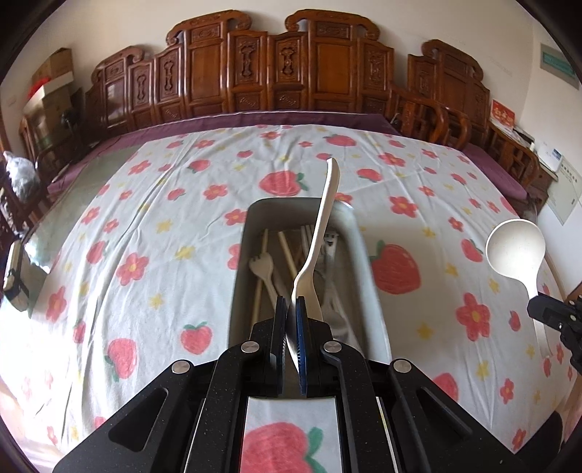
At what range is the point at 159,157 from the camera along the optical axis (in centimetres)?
47.1

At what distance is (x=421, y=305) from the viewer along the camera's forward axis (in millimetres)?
227

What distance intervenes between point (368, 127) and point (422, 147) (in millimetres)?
442

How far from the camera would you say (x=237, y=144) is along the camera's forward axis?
48.7cm

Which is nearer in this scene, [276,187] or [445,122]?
[276,187]

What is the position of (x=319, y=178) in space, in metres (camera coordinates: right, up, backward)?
(0.052, 0.123, -0.386)

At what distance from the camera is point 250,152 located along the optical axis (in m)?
0.454

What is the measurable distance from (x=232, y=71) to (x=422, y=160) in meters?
1.083

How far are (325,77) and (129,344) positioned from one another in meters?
1.323

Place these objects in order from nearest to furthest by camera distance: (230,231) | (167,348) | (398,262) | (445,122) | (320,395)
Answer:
(320,395), (167,348), (398,262), (230,231), (445,122)

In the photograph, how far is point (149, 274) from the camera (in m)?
0.249

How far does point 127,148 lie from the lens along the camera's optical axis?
559mm

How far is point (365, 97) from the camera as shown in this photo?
98.9cm

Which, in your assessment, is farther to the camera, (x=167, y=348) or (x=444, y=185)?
(x=444, y=185)

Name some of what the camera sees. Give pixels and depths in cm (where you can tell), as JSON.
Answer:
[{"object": "carved chair backs", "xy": [291, 73], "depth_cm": 93.0}, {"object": "rice paddle", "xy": [320, 240]}, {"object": "tablecloth", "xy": [153, 233], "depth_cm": 29.8}]

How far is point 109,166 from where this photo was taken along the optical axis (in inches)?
18.99

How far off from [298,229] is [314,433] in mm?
233

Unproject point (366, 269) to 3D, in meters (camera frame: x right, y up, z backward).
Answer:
(0.071, -0.020, -0.201)
